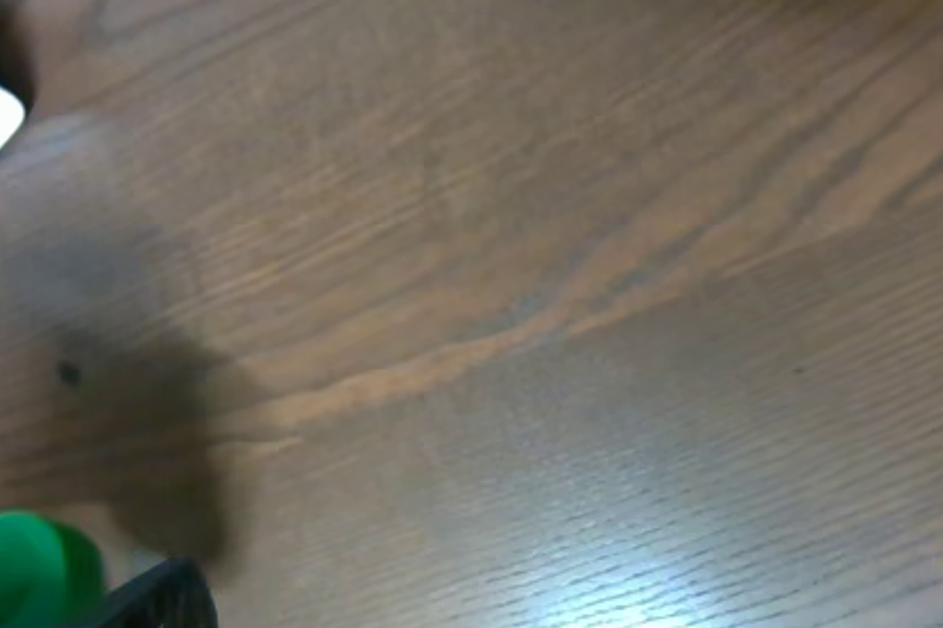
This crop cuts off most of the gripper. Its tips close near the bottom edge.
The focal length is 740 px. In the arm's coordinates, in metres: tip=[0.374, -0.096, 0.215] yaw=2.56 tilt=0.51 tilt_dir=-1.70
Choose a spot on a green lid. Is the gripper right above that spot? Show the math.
Green lid: at (12, 576)
Spot straight below the gripper: (692, 435)
Offset right in the image ≈ -0.245 m
Offset up in the image ≈ -0.051 m
Image right, in the arm's axes = (cos(yaw), sin(yaw)) = (cos(2.56), sin(2.56)) = (-0.836, 0.549)
Image up, in the arm's axes = (-sin(yaw), cos(yaw)) = (-0.549, -0.836)
Move = offset right * image right + offset up * image up = -0.245 * (-0.836, 0.549) + (-0.051) * (-0.549, -0.836) = (0.233, -0.092) m
Target = tip + move = (0.374, -0.096) + (0.233, -0.092) = (0.607, -0.188) m
Length of the move = sqrt(0.233^2 + (-0.092)^2) = 0.251 m
Lined up (within 0.02 m)? 0.251 >= 0.02, so no
